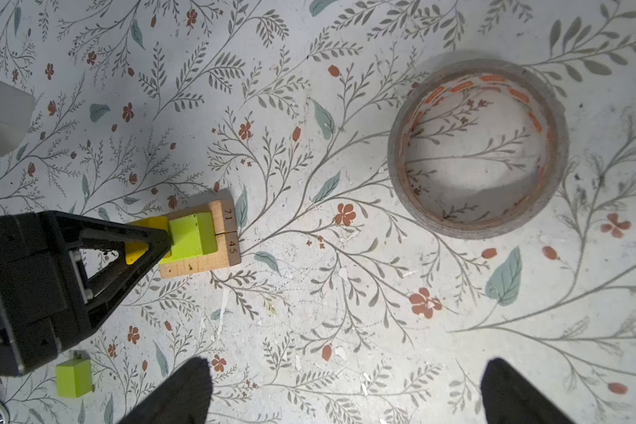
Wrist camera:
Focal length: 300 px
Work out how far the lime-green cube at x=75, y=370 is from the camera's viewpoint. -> 11.9 in
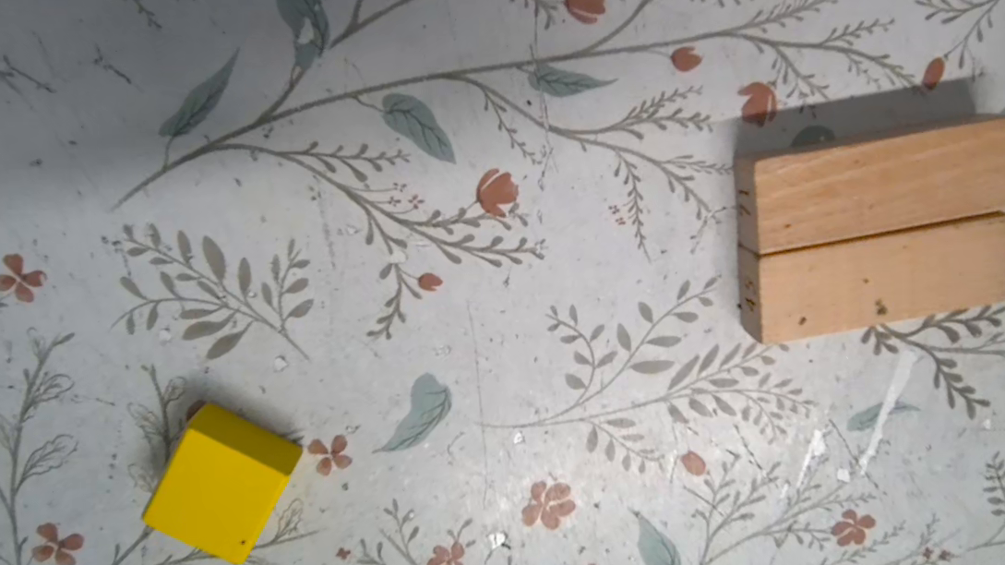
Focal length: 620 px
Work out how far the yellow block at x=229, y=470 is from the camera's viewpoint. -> 6.6 in
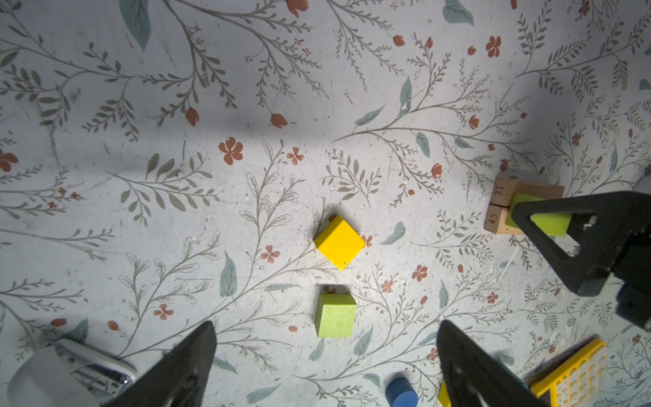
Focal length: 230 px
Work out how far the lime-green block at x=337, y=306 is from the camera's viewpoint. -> 7.6 in
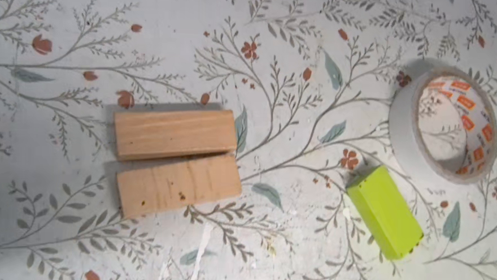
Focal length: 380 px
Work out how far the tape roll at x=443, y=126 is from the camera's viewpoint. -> 13.0 in
